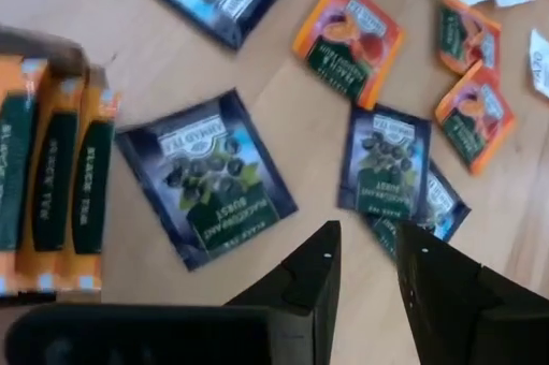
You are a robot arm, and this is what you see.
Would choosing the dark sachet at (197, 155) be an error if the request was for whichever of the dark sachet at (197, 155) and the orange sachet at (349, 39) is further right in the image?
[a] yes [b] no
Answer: [a]
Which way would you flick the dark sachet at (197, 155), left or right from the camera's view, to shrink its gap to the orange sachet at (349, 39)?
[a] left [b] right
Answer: [b]
